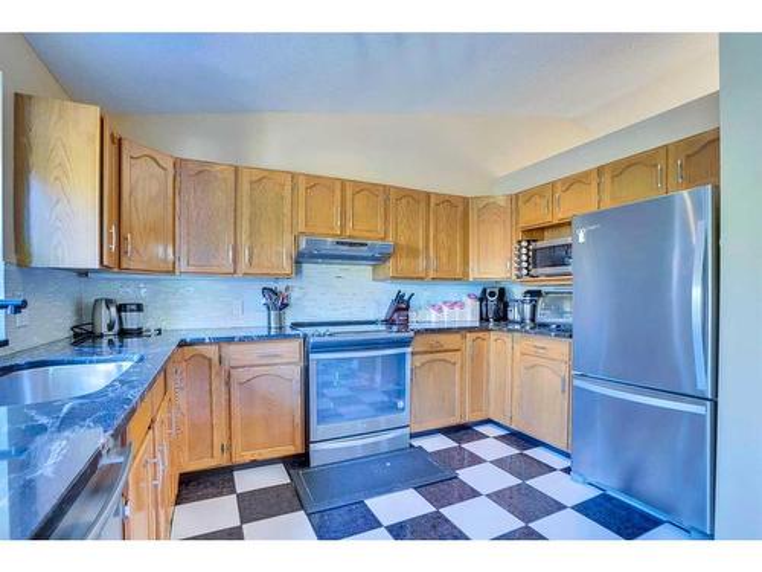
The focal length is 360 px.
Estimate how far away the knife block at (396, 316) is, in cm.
313.1
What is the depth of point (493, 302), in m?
3.43
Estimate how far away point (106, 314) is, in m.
2.12
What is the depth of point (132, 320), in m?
2.26
